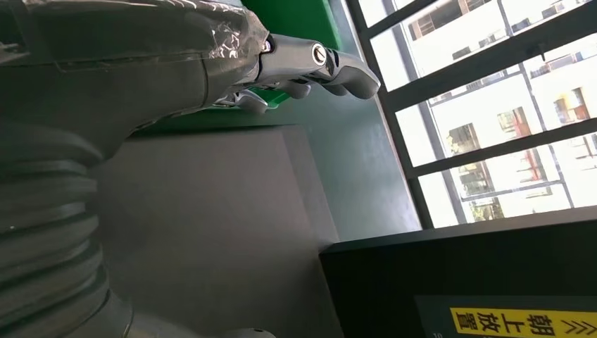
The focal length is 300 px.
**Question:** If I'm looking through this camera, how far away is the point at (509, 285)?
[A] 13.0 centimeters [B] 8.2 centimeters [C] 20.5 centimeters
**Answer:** C

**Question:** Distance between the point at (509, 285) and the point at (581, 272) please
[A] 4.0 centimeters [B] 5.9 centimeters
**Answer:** A

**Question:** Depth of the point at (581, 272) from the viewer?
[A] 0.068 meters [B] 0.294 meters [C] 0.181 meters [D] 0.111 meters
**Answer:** C

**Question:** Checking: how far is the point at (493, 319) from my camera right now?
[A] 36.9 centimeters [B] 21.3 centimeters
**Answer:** B

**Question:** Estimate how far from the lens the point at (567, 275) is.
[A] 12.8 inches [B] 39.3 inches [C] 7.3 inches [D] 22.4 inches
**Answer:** C

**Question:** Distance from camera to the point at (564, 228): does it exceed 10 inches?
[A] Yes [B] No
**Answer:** B

